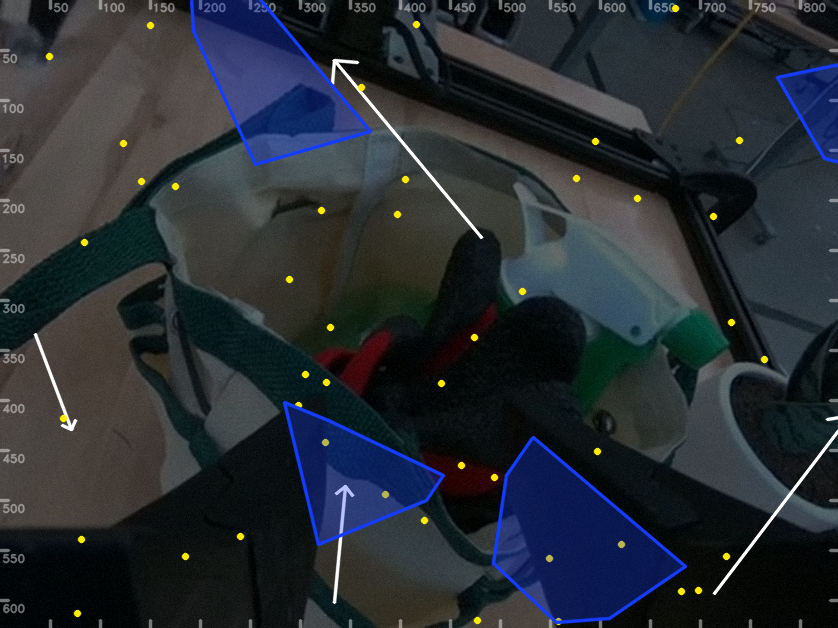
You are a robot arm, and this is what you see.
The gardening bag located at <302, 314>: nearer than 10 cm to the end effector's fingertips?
no

